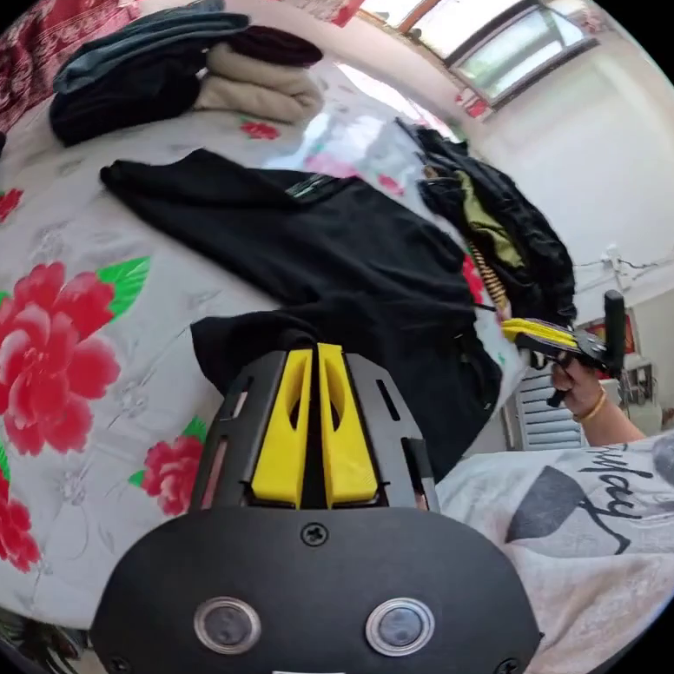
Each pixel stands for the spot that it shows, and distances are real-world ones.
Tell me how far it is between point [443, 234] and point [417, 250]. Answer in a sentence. Measured in 3D, the distance from point [443, 234] to point [417, 250] is 9.5 centimetres.
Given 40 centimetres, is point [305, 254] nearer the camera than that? Yes.
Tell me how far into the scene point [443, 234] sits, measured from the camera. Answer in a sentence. In this image, the depth of point [443, 234] is roughly 43.4 centimetres.
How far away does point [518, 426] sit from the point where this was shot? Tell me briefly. In camera coordinates, point [518, 426] has a depth of 187.3 centimetres.
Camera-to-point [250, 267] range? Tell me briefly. The camera is separated from point [250, 267] by 23.5 centimetres.
